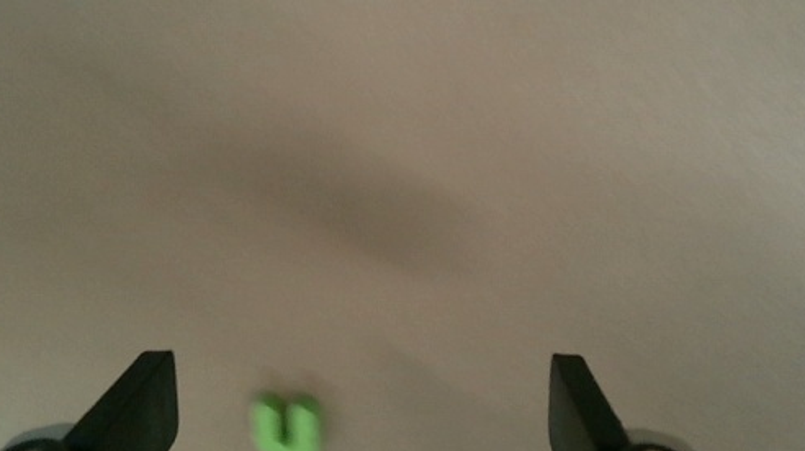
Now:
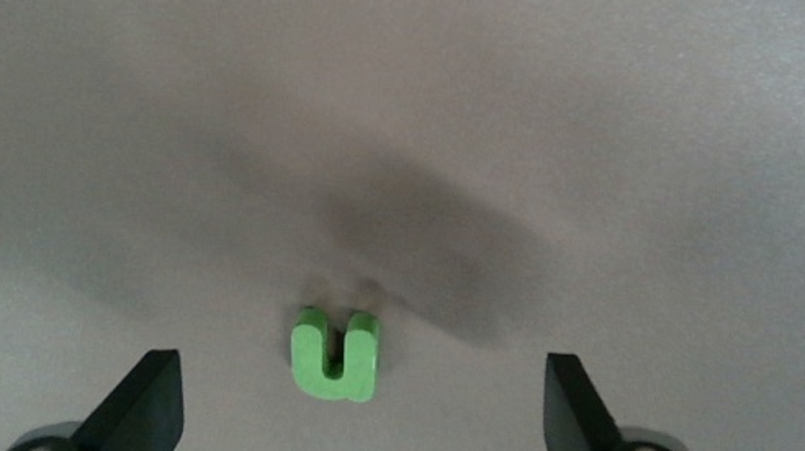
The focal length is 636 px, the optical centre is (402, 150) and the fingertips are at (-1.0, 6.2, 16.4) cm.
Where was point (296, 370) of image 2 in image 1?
[256, 437]
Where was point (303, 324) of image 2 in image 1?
[259, 402]
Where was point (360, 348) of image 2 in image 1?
[303, 422]
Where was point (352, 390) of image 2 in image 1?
out of view
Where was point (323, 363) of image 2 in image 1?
[277, 434]
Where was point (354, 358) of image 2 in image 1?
[301, 430]
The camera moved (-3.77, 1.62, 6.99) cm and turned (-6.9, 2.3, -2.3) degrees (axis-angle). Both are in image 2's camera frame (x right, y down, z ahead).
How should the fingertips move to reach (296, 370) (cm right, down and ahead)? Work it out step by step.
In image 1: (256, 437)
Lens distortion: small
Corrected for the turn = (256, 437) rotated by (6.9, -2.3, 2.3) degrees = (226, 345)
Shift in x = 226 - 296 = -70 px
Pixels from centre = 226 - 402 = -176 px
Depth = (focal length × move right - pixels from centre × move ahead) / shift = (636 × (-3.77) - (-176) × 6.99) / (-70) = (-2397.72 - (-1230.24)) / (-70) = -1167.48 / (-70) = 16.7 cm
Right of the camera = (x - centre x) × depth / focal length = (296 - 402) × 16.7 / 636 = -2.8 cm
Down from the camera = (y - centre y) × depth / focal length = (370 - 150) × 16.7 / 636 = 5.8 cm
Offset = (right, down, depth) - fingertips = (-2.8, 5.8, 16.7) - (-1.0, 6.2, 16.4) = (-1.8, -0.4, 0.3) cm
Would closing now pinch that exact spot? yes
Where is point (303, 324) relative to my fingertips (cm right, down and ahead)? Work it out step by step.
In image 1: (259, 402)
Lens distortion: small
Corrected for the turn = (259, 402) rotated by (6.9, -2.3, 2.3) degrees = (230, 313)
Shift in x = 230 - 303 = -73 px
Pixels from centre = 230 - 402 = -172 px
Depth = (focal length × move right - pixels from centre × move ahead) / shift = (636 × (-3.77) - (-172) × 6.99) / (-73) = (-2397.72 - (-1202.28)) / (-73) = -1195.44 / (-73) = 16.4 cm
Right of the camera = (x - centre x) × depth / focal length = (303 - 402) × 16.4 / 636 = -2.6 cm
Down from the camera = (y - centre y) × depth / focal length = (324 - 150) × 16.4 / 636 = 4.5 cm
Offset = (right, down, depth) - fingertips = (-2.6, 4.5, 16.4) - (-1.0, 6.2, 16.4) = (-1.6, -1.7, 0.0) cm
Would closing now pinch that exact spot? maybe
